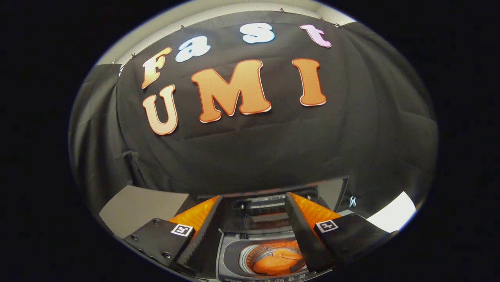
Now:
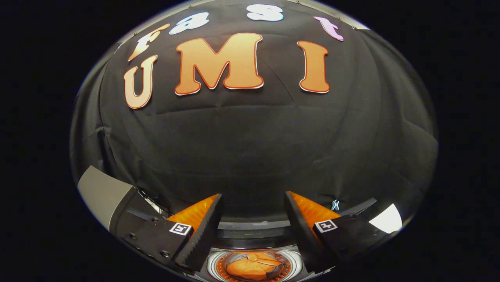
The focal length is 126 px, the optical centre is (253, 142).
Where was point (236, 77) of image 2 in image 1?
[248, 103]
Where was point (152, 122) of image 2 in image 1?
[180, 145]
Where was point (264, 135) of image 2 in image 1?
[279, 148]
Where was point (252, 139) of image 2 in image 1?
[270, 152]
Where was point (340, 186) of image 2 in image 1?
[353, 184]
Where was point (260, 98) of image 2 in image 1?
[270, 118]
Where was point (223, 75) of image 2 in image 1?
[238, 103]
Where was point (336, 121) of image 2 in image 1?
[337, 126]
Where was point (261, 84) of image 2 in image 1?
[270, 107]
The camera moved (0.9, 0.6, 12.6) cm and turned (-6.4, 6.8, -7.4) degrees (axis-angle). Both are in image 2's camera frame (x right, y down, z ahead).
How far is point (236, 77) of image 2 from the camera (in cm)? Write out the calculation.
Match in image 1: (248, 103)
Lens distortion: too large to triangulate
Estimated depth ≈ 43.6 cm
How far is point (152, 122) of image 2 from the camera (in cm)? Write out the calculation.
Match in image 1: (180, 145)
Lens distortion: too large to triangulate
Estimated depth ≈ 49.1 cm
